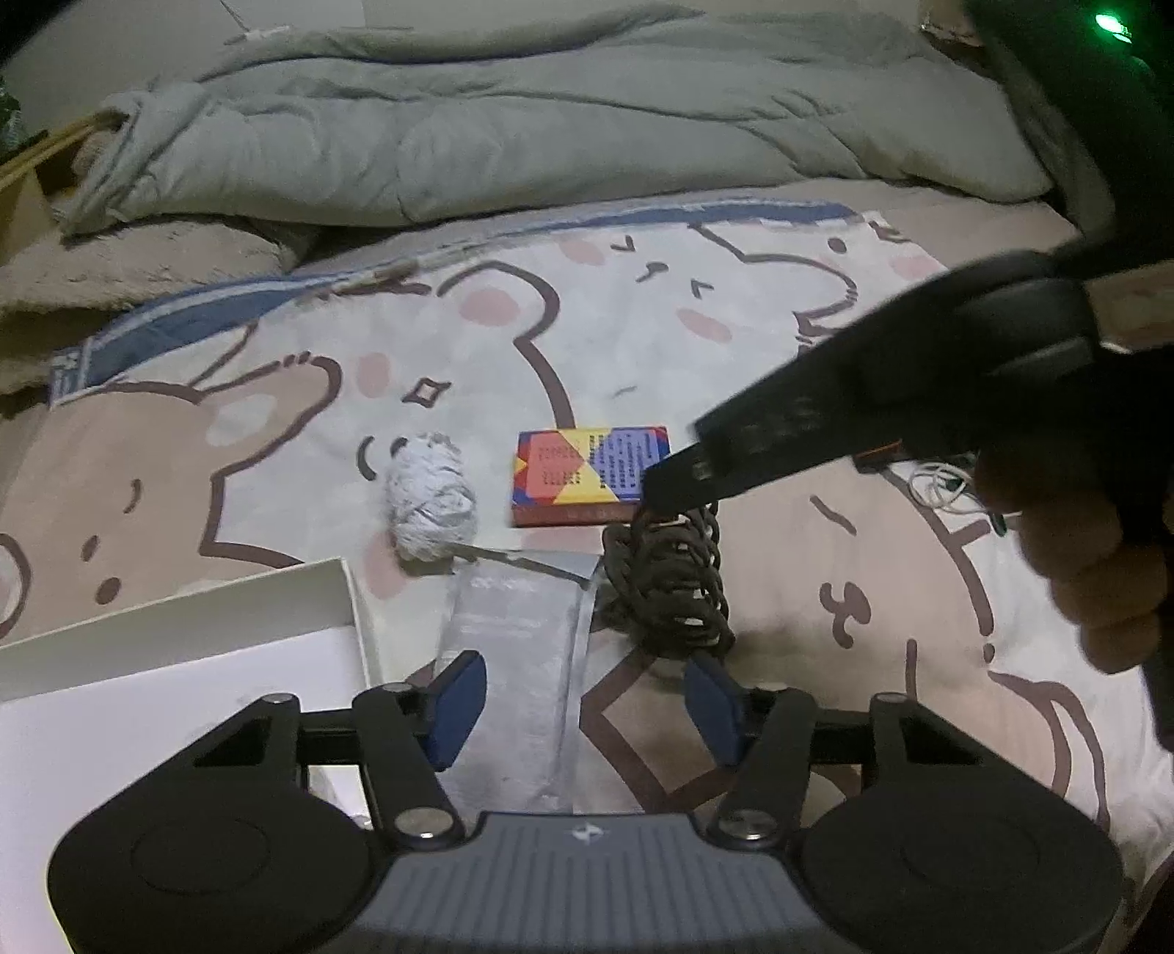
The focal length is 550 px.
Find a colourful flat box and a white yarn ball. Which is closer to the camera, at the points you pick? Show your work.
Colourful flat box: at (591, 474), depth: about 30.2 cm
White yarn ball: at (430, 507), depth: about 27.1 cm
Compare the depths: 27.1 < 30.2
Answer: white yarn ball
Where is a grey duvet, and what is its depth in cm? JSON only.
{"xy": [551, 118], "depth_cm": 53.3}
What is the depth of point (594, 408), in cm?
35.3
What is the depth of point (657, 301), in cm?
41.4
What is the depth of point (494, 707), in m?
0.221
